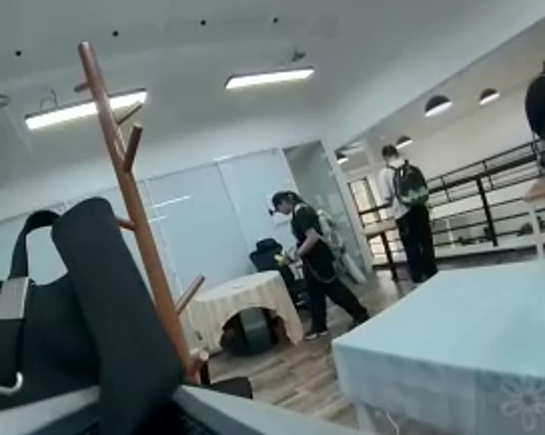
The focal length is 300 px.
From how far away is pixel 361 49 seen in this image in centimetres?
463.9

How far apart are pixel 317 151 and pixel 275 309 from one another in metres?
3.321

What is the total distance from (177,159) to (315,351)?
115.07 inches

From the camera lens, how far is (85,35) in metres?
2.450

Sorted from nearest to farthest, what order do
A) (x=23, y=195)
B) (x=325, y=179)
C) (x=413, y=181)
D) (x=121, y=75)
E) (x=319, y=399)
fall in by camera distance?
(x=319, y=399) → (x=23, y=195) → (x=121, y=75) → (x=413, y=181) → (x=325, y=179)

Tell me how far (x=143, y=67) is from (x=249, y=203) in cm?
234.5

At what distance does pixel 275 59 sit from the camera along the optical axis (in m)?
4.608

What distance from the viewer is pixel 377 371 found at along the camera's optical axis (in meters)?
0.980

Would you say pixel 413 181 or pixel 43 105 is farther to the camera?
pixel 413 181

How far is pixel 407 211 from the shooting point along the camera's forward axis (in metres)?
3.900

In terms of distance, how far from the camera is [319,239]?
3.073 meters

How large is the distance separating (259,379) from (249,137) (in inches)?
136.16

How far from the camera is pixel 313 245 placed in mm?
3069

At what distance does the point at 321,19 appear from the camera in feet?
13.927

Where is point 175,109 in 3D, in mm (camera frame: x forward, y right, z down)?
(4154, -1326, -1608)

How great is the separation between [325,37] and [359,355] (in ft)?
16.372

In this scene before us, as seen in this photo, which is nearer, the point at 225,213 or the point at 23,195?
the point at 23,195

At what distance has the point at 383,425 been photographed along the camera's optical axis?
107.0 centimetres

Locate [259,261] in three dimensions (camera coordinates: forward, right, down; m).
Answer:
(4.097, -0.159, 0.583)

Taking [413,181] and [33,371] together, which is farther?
[413,181]

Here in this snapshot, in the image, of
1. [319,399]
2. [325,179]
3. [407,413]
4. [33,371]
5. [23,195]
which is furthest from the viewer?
[325,179]

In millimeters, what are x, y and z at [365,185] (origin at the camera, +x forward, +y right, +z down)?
(5643, 1647, -557)

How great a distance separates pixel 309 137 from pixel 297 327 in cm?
330.3
